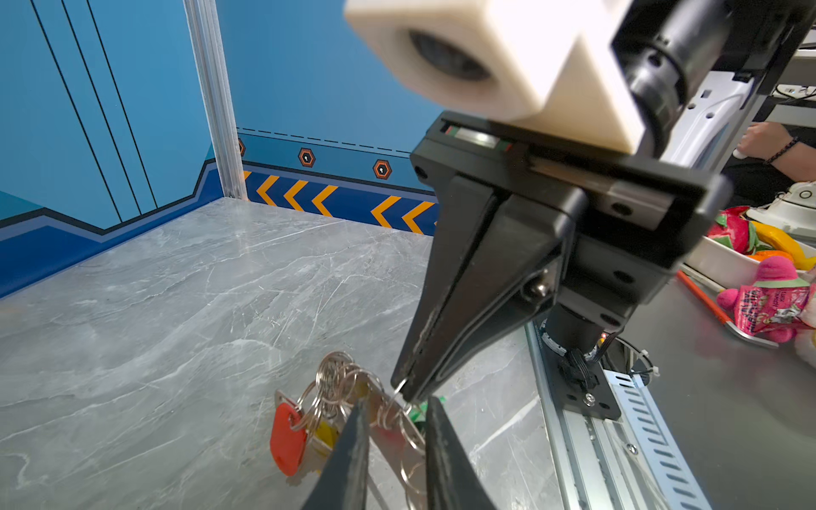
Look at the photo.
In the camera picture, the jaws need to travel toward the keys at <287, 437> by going down.
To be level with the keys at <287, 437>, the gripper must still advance 3.4 cm.
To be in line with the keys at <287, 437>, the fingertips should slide 5.8 cm left.
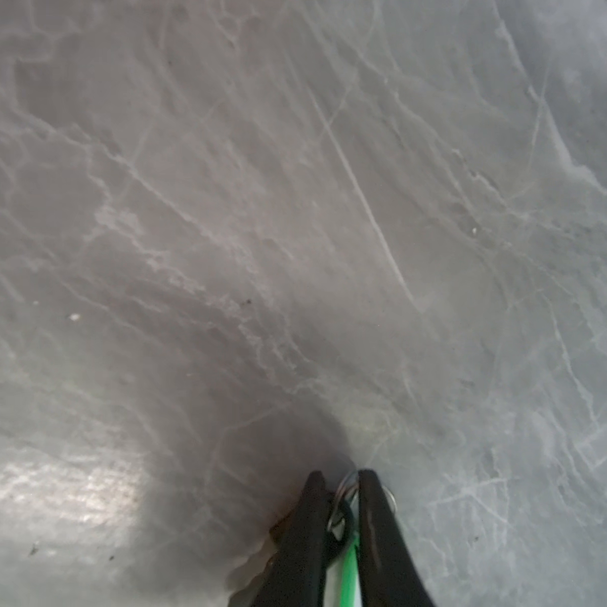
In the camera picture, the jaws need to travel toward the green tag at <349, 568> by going down.
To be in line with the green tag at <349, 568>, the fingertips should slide 0.3 cm right.
